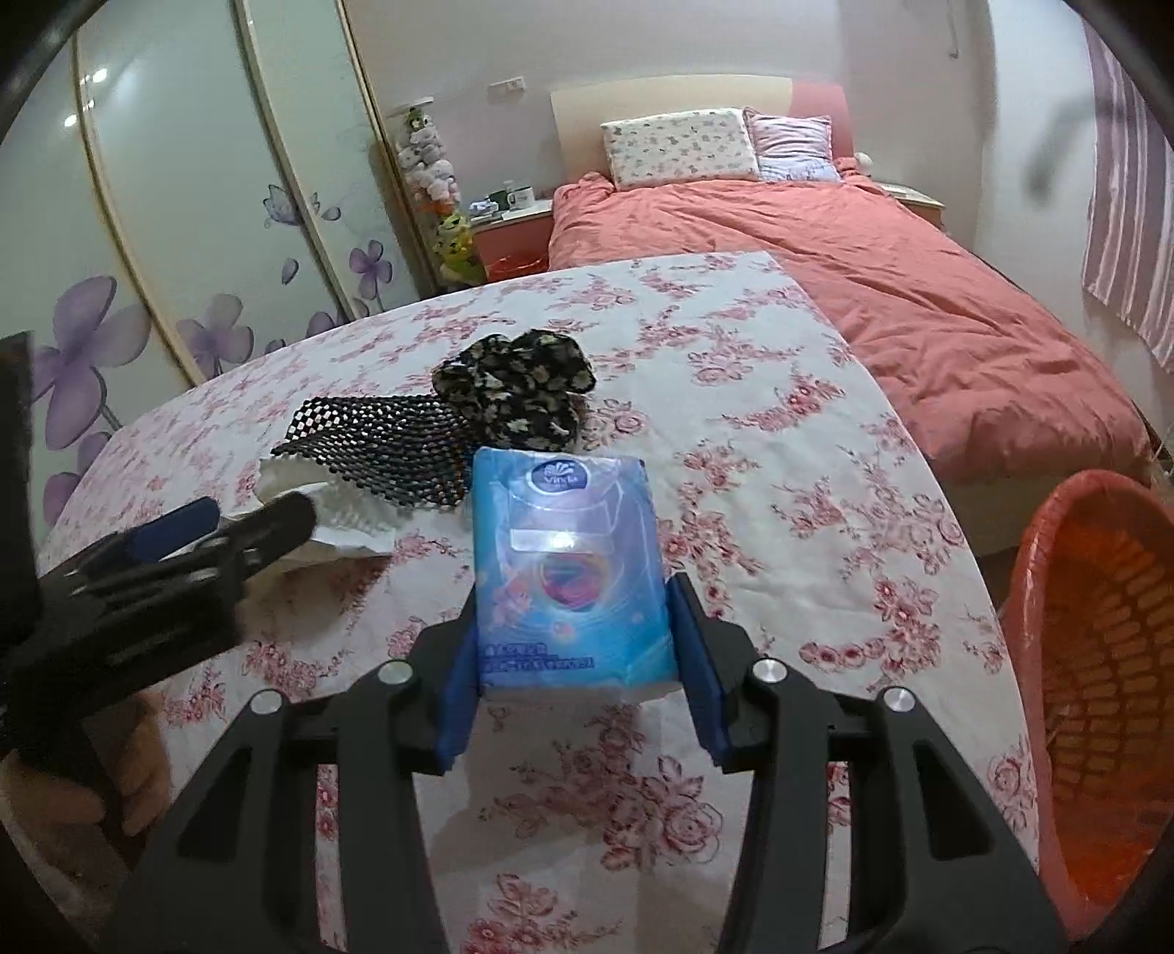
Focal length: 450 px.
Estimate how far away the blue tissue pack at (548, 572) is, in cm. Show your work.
Real size ≈ 4.7 cm
Endpoints: (476, 576), (660, 568)
Size in pixels = √((660 − 476)² + (576 − 568)²) = 184 px
Distance from the camera = focal length × real size ÷ size in pixels = 450 × 4.7 ÷ 184 = 11.5 cm
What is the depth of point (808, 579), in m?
0.149
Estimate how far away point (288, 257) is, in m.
1.216
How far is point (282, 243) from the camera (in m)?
1.174
